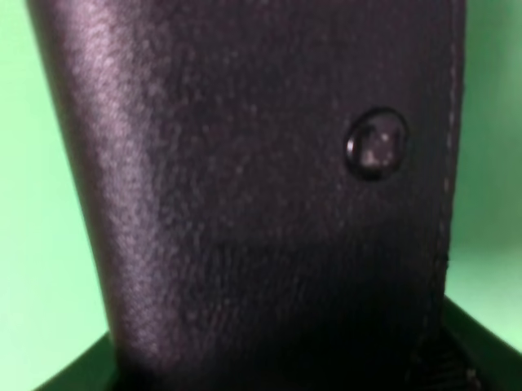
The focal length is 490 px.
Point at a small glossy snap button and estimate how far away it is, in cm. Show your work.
Pixel: (378, 136)
Edges: (377, 109), (377, 179)
Span in the image = 179 - 109 = 70 px
Actual span ~ 1.0 cm
Distance from the camera = focal length * actual span / span in the image = 490 * 1.0 / 70 = 7.0 cm
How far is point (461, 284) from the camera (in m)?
0.197
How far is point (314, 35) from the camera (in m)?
0.066
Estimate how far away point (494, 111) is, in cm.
17.1
